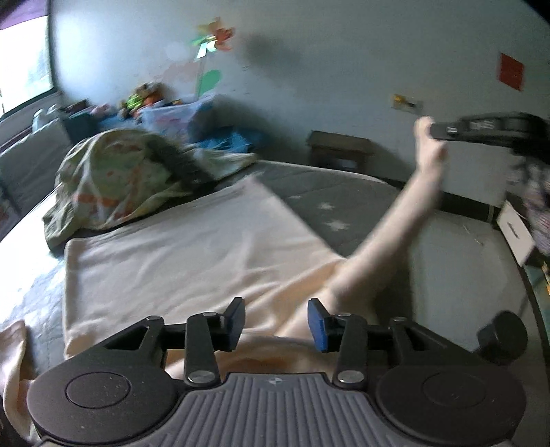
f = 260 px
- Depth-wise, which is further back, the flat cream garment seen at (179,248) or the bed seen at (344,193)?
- The bed.
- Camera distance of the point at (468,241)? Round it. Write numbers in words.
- One hundred twenty-eight centimetres.
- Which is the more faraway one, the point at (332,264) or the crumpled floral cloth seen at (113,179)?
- The crumpled floral cloth seen at (113,179).
